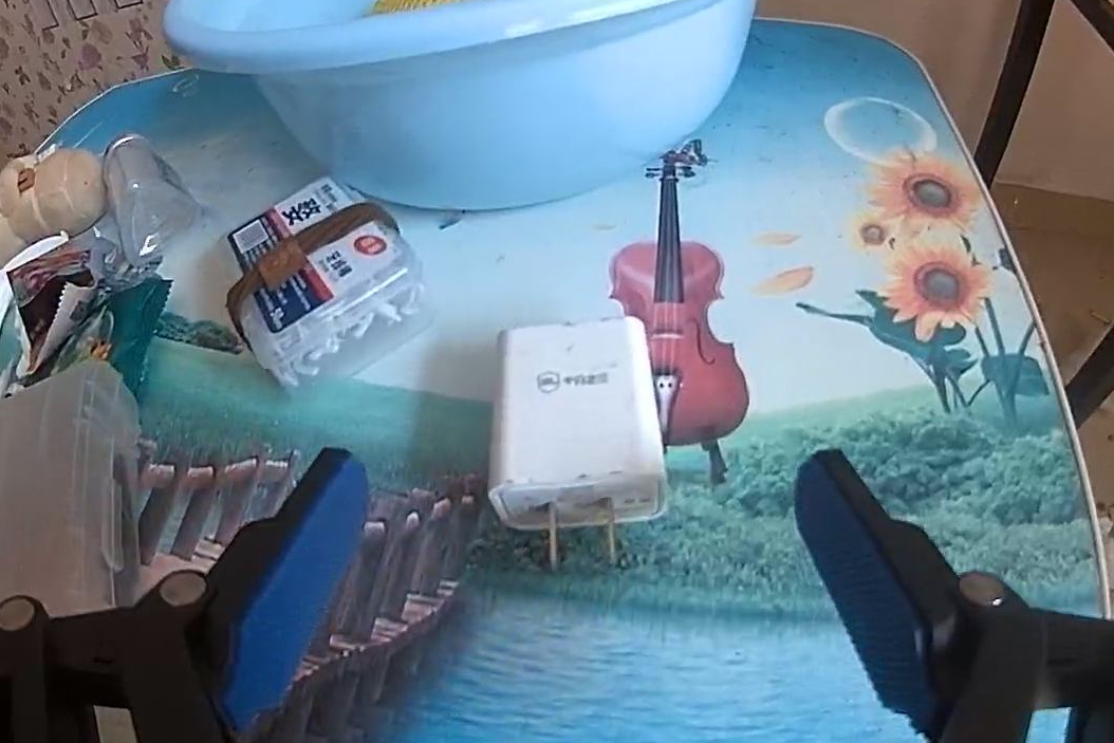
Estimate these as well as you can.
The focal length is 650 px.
Width-wise, the white charger box located at (575, 441) comes in at 4 centimeters.
The distance from the white charger box located at (575, 441) to the light blue plastic basin located at (539, 92) is 9 centimeters.
Of the light blue plastic basin located at (539, 92) and the white charger box located at (575, 441), the camera is farther from the light blue plastic basin.
